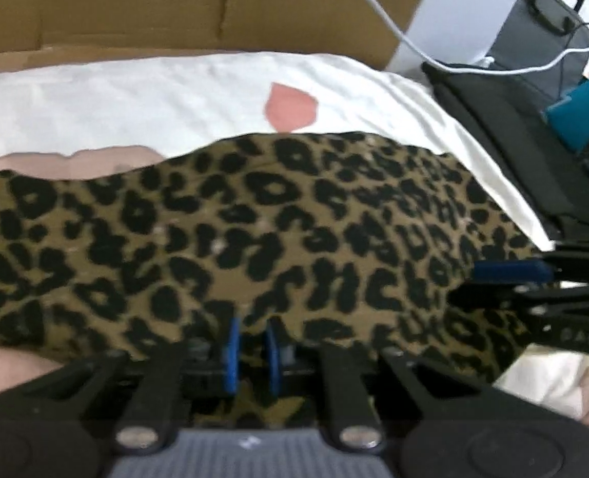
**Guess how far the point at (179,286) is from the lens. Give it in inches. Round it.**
6

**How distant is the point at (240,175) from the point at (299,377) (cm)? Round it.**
13

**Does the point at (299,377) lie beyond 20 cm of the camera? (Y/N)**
N.

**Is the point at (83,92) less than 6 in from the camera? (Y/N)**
N.

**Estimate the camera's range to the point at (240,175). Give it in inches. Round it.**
8

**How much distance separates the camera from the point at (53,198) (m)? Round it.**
0.17

